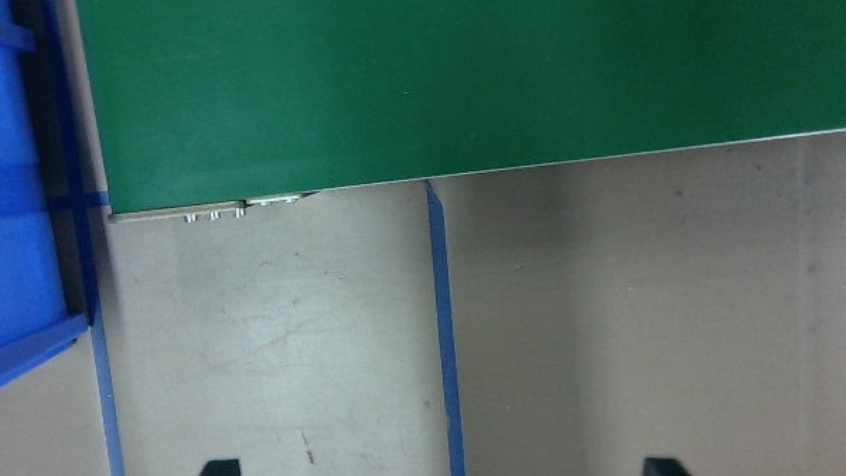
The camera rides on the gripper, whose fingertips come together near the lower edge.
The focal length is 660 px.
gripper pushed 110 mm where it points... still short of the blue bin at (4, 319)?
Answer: yes
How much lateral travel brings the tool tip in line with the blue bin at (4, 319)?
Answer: 24.2 cm to the left.
